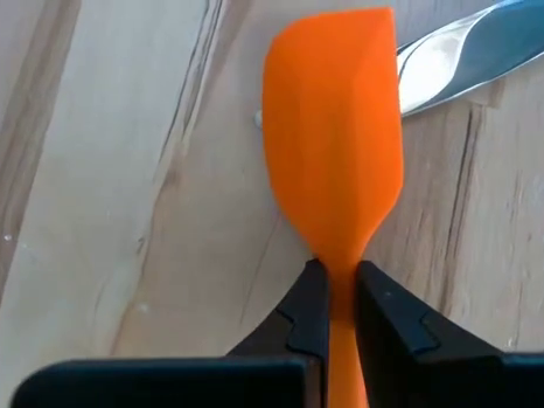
[request] is the knife near [485, 45] on the right or left of the robot hand in this shot?
[reply] Right.
[request] Going by the image alone, is the orange spatula near [332, 118] on the right or the left of the knife near [485, 45]?
[reply] Left.
[request] In this photo, would you say the orange spatula near [332, 118] is down or up from the knife near [485, 45]?
[reply] Down.
